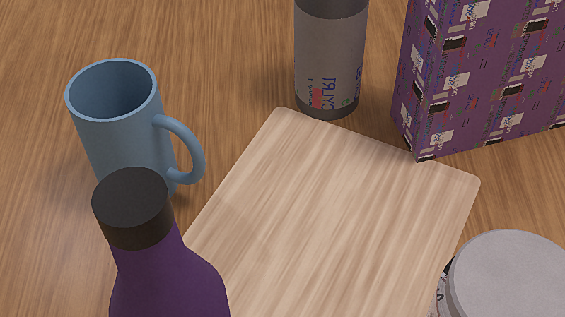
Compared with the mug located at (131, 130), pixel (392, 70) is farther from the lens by 17.5 cm.
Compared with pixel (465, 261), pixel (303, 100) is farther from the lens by 25.3 cm.
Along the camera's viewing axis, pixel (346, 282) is 48.0 cm out.
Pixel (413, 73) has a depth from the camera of 51.3 cm.
